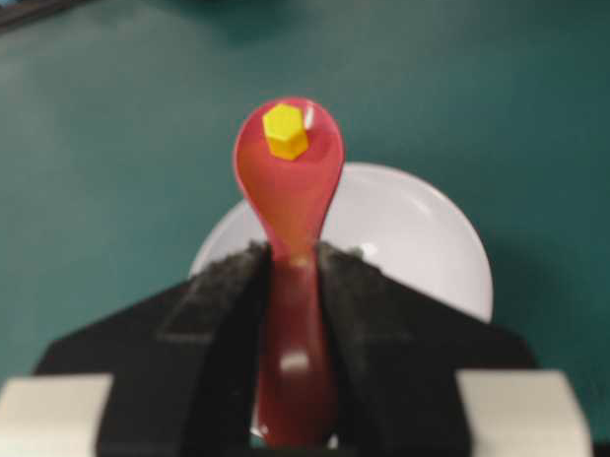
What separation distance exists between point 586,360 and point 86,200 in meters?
0.36

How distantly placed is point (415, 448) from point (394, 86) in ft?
1.41

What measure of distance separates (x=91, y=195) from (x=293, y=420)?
0.39 m

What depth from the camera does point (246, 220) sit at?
347 millimetres

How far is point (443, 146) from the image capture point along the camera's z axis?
0.43 metres

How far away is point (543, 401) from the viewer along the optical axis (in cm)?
7.4

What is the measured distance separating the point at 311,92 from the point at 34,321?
0.26 metres

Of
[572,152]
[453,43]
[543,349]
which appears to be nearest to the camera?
[543,349]

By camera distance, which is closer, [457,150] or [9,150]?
[457,150]

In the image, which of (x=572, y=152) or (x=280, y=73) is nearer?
(x=572, y=152)

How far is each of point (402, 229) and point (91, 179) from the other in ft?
0.87

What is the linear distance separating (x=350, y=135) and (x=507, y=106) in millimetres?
108

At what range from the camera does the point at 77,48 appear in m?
0.60

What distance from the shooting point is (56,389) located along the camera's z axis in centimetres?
7.5

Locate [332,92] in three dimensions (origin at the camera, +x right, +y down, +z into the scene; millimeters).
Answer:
(21, -103, 486)

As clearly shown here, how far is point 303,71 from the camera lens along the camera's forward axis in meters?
0.51

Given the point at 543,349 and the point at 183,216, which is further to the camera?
the point at 183,216

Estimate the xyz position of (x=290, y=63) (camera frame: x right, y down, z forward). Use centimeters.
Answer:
(-1.2, -13.2, 51.6)

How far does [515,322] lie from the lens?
1.146ft

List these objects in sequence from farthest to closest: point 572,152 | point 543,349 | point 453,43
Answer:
point 453,43, point 572,152, point 543,349

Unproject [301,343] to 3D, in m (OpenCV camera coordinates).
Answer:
(-0.001, 0.025, 0.139)

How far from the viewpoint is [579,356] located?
33.1 cm

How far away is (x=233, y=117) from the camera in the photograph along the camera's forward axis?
0.50 m
